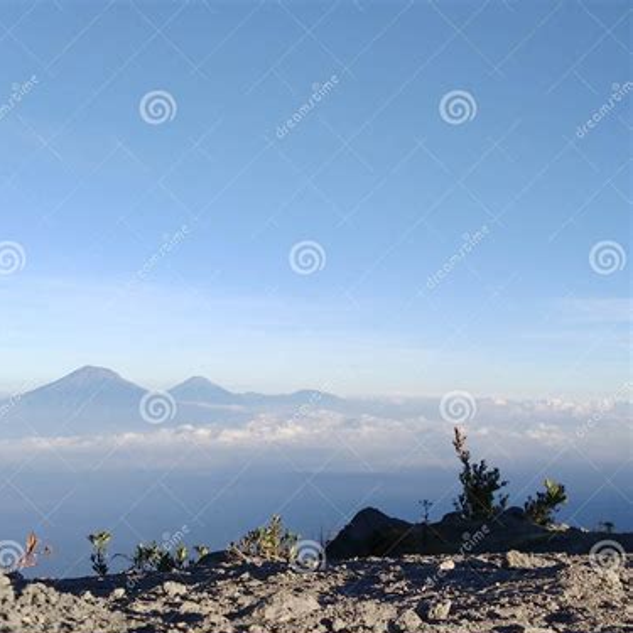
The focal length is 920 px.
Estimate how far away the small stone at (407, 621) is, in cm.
910.5
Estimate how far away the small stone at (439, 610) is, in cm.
954.7
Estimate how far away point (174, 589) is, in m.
10.406
